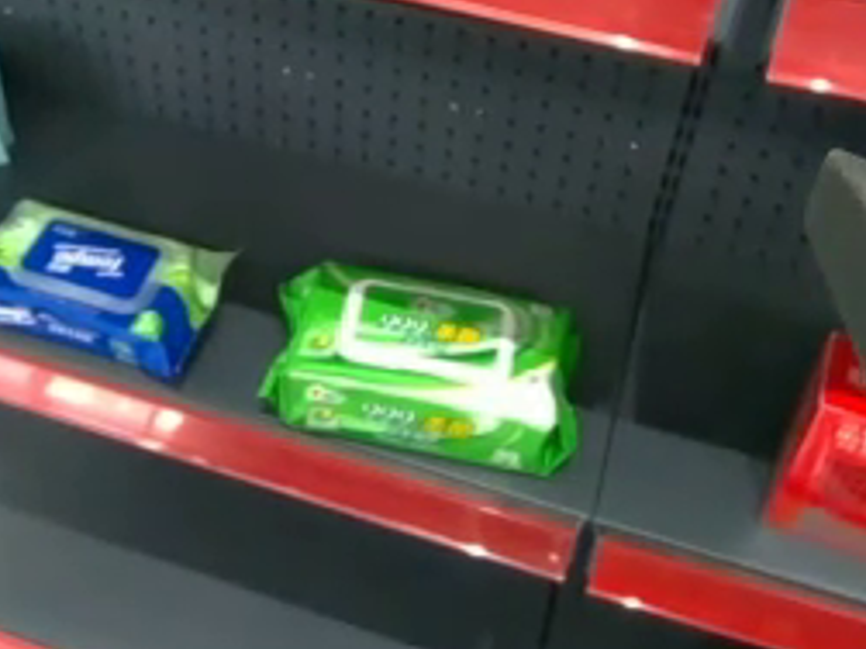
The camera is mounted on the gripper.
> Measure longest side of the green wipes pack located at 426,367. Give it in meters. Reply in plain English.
The longest measurement of the green wipes pack located at 426,367 is around 0.172 metres.
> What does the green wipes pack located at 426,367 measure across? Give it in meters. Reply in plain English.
The width of the green wipes pack located at 426,367 is 0.106 metres.
